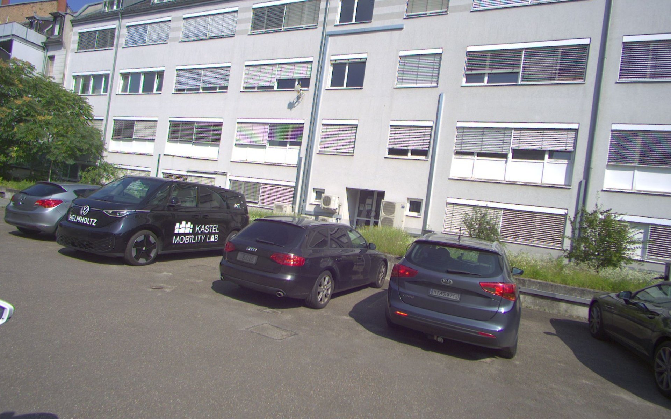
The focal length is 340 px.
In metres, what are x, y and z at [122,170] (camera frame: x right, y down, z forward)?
(-13.87, -3.03, 22.25)

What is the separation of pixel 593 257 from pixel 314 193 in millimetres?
11284

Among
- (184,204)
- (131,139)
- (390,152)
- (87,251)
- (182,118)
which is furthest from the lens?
(131,139)

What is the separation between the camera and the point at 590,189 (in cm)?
1234

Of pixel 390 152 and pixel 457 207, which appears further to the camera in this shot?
pixel 390 152

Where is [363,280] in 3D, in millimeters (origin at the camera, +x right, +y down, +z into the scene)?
(564, 1280, 7404)

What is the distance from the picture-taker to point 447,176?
47.1ft

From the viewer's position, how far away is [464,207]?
14104 mm

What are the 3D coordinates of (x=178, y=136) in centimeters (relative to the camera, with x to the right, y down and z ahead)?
(-1013, -510, 2202)

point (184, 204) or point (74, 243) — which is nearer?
point (74, 243)

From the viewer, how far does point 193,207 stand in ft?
27.7

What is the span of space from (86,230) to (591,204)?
15.1 meters

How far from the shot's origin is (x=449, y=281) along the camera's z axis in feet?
13.7

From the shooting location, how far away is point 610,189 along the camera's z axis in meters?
12.3

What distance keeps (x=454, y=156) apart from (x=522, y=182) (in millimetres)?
2758

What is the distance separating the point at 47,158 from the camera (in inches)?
846

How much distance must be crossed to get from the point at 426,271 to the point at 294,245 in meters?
2.05

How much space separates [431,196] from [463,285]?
10791 mm

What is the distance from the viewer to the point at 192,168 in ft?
65.7

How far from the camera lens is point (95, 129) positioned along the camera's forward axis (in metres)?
23.0

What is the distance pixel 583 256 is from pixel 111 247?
13.1 meters

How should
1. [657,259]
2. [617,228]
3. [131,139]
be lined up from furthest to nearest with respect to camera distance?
[131,139], [657,259], [617,228]

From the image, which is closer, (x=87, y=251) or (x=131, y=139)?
(x=87, y=251)
